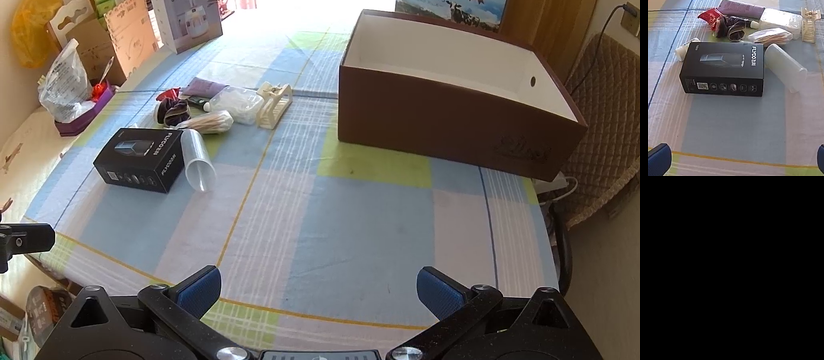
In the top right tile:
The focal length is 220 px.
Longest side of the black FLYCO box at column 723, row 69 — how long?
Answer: Roughly 0.126 m at its longest.
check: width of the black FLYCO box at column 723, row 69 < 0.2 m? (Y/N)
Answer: Y.
